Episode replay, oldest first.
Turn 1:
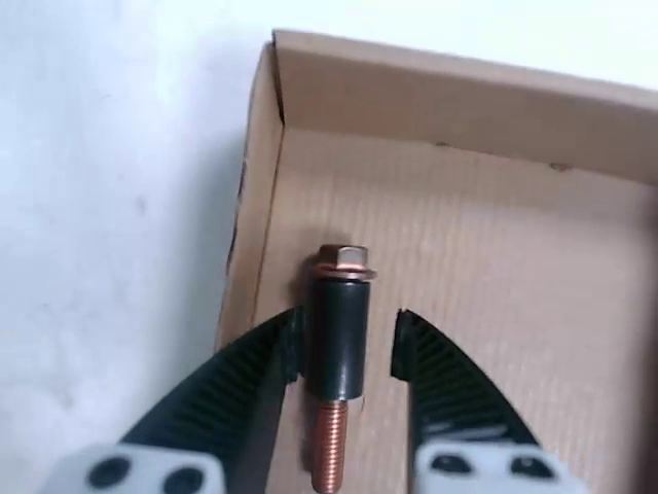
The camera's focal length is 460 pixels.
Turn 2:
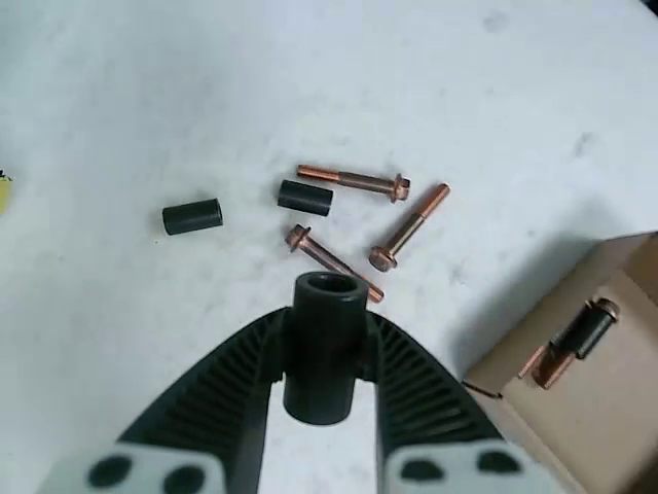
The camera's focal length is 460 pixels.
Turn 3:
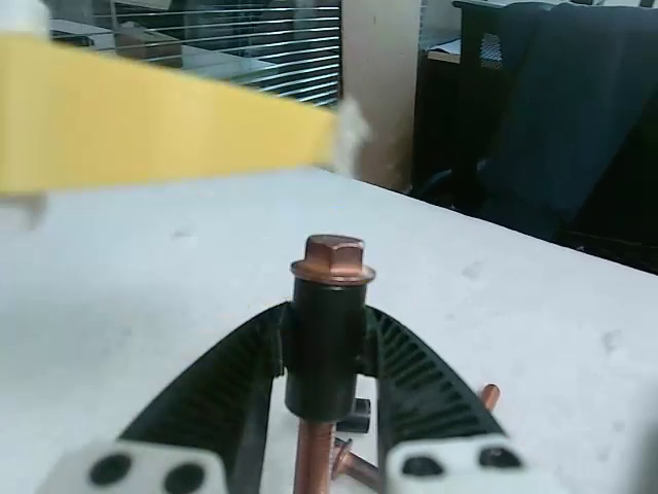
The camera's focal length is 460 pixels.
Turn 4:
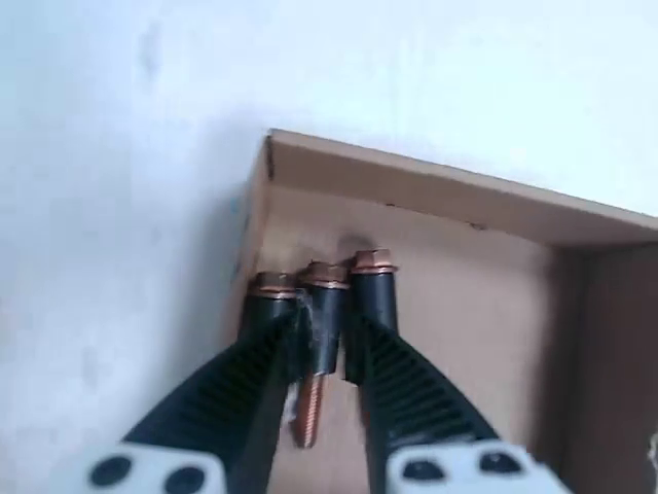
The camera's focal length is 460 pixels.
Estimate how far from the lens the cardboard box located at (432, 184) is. ~160 mm.
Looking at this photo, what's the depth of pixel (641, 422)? ~166 mm.
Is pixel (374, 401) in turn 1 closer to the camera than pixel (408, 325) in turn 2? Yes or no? Yes.
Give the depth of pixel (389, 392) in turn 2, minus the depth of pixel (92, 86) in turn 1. -49 mm.
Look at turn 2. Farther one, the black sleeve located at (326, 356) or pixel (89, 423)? Pixel (89, 423).
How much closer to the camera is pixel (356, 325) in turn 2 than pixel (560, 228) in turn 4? 62 mm.
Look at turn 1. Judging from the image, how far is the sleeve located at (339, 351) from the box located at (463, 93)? ~72 mm.
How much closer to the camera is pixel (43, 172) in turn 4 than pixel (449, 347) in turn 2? 117 mm.
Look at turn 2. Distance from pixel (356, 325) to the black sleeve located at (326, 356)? ~11 mm.
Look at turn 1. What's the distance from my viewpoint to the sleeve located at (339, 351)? ~124 mm.
